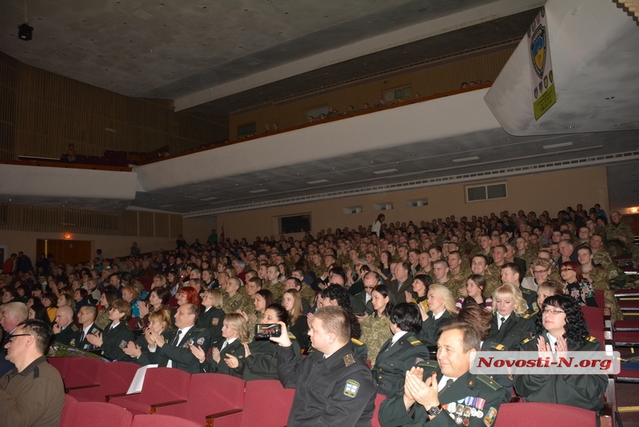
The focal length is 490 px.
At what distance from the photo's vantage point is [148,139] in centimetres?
1595

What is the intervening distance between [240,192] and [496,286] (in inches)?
411

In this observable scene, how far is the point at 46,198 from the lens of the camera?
41.4 feet

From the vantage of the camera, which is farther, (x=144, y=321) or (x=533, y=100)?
(x=533, y=100)

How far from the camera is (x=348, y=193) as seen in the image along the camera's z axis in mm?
14734

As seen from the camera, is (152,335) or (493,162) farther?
(493,162)

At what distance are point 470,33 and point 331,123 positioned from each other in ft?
14.2

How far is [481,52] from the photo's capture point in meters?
12.9

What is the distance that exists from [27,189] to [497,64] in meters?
12.2

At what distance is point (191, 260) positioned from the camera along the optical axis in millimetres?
10703

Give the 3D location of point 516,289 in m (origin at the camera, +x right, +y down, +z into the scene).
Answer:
(1.39, 0.53, 3.48)

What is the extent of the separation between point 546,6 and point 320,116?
6.73 metres

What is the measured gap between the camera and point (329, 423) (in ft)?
7.07

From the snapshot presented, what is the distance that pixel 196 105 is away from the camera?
1555cm

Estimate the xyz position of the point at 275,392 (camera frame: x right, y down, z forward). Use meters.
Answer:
(-0.25, 1.01, 2.79)

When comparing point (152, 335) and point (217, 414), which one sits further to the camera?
point (152, 335)

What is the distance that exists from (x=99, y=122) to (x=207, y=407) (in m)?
13.8

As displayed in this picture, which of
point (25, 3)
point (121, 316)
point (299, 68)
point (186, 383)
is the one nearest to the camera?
point (186, 383)

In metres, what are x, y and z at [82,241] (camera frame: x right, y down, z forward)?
(-7.24, 0.87, 15.02)

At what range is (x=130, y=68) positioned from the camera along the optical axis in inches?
525

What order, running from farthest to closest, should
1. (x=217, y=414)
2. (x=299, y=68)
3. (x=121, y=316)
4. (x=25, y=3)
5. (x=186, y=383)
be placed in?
(x=299, y=68) > (x=25, y=3) > (x=121, y=316) > (x=186, y=383) > (x=217, y=414)

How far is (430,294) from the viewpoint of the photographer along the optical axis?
364 centimetres

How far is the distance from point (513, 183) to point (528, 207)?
0.70m
